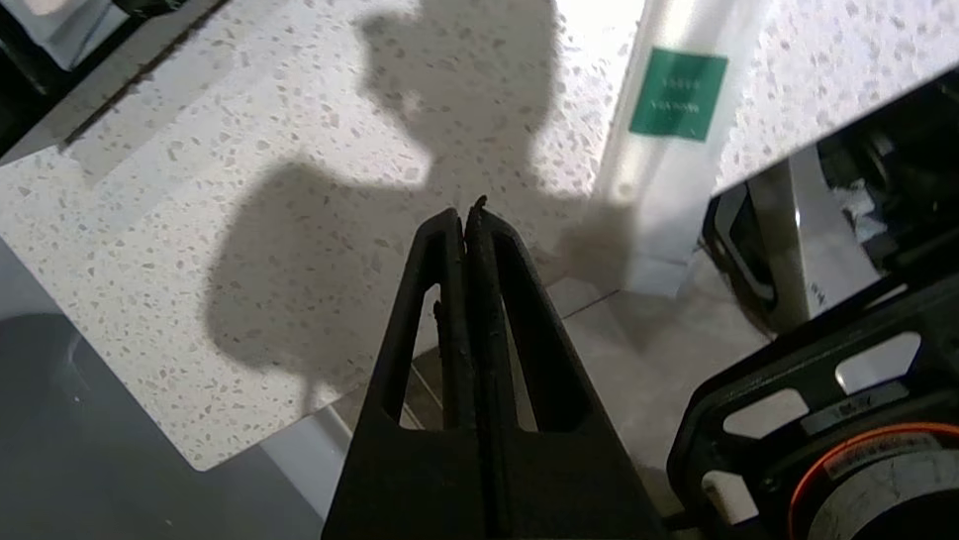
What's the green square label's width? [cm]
2.7 cm wide.
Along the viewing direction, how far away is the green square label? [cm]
Approximately 21.3 cm.
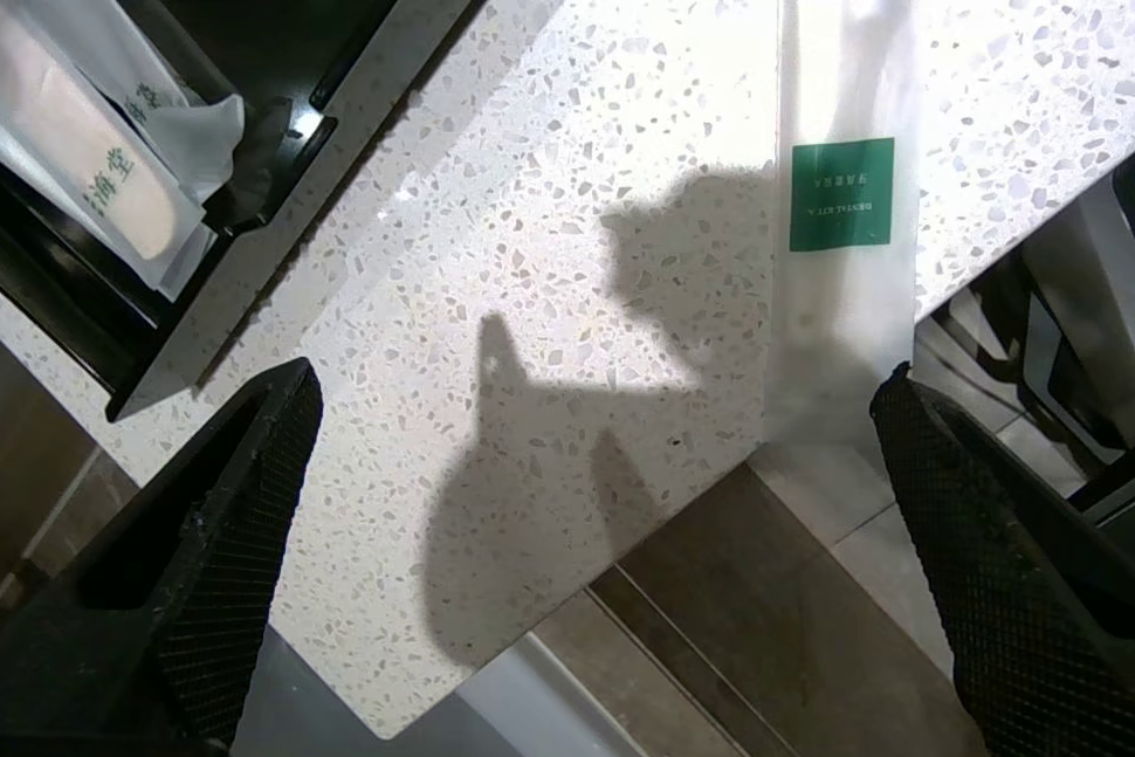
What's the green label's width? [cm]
2.7 cm wide.
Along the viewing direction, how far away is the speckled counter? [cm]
Approximately 25.0 cm.
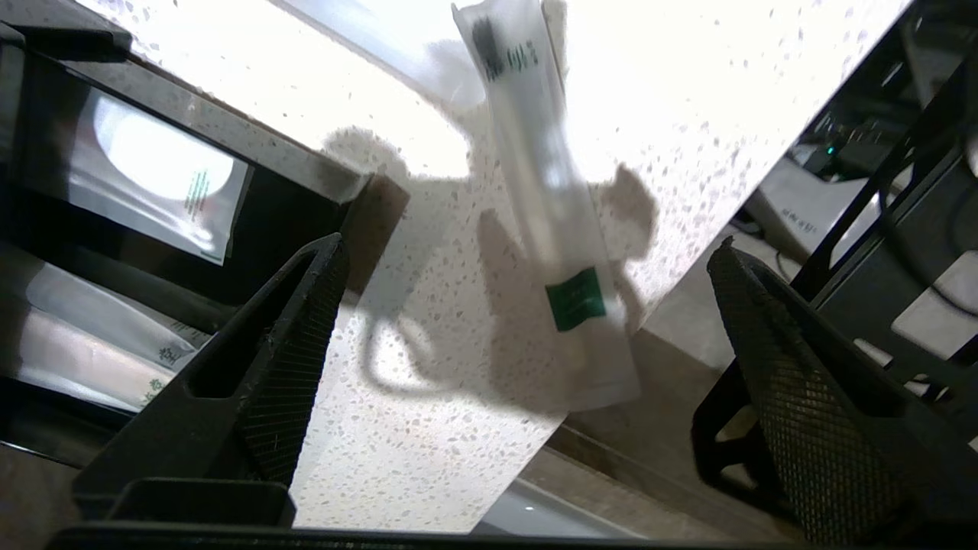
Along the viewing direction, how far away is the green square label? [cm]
Approximately 25.0 cm.
